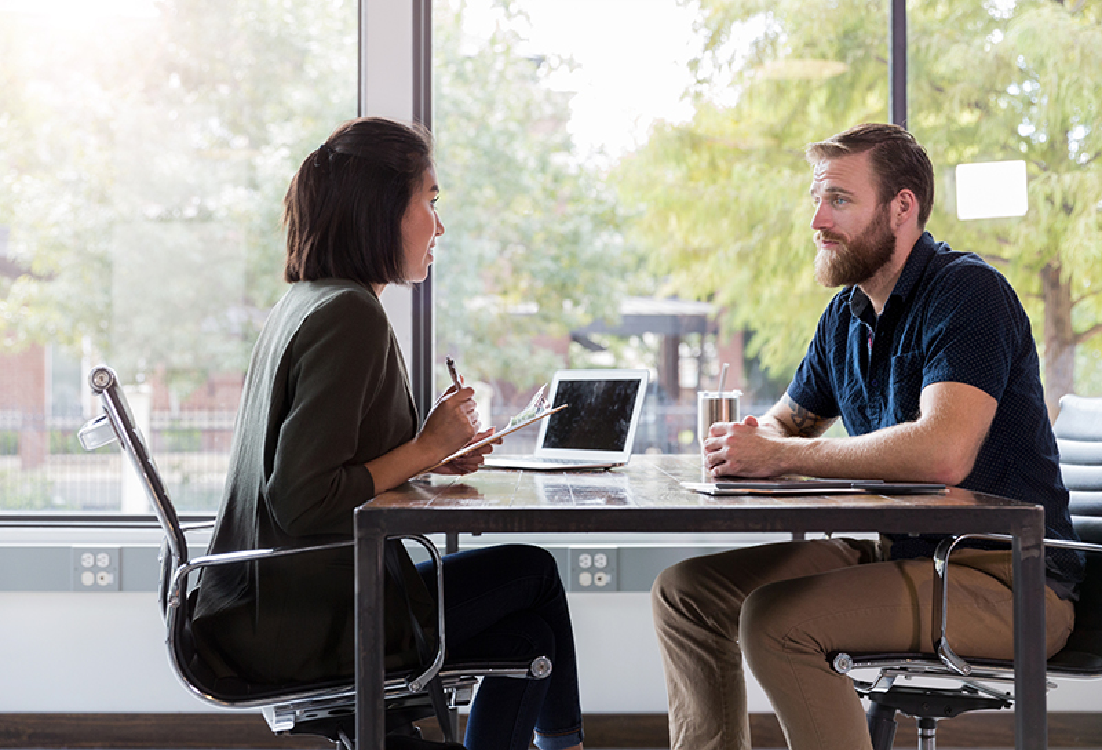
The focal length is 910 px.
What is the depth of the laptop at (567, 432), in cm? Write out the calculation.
Endpoints: (486, 458), (629, 457)
Real span ≈ 32.9 cm
Span in the image = √((629 − 486)² + (458 − 457)²) = 143 px
Distance = focal length × real span ÷ span in the image = 910 × 32.9 ÷ 143 = 209.4 cm
